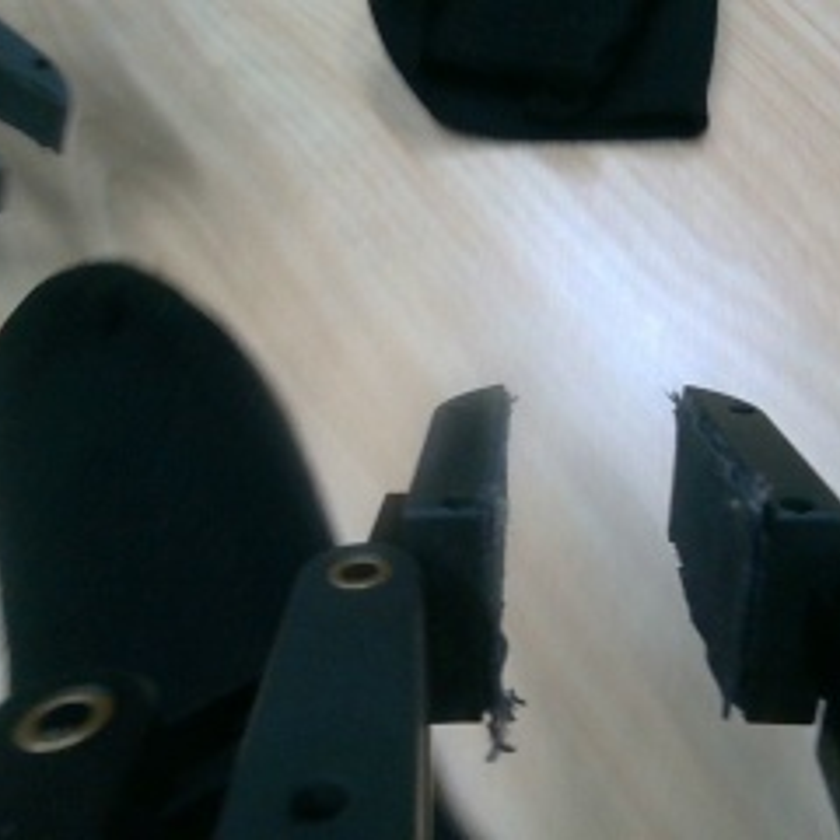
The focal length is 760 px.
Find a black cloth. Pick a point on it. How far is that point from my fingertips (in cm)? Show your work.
Where the fingertips would meet: at (577, 463), depth ≈ 11.2 cm
Black cloth: at (519, 68), depth ≈ 21.8 cm
Ahead = object depth - fingertip depth = 21.8 - 11.2 = 10.6 cm
Right of the fingertips ≈ -0.8 cm
Down from the fingertips ≈ -10.7 cm
Total distance = √(ahead² + right² + down²) = √(10.6² + (-0.8)² + (-10.7)²) = 15.1 cm
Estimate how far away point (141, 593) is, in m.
0.18
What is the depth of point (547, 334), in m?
0.20
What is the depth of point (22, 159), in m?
0.24
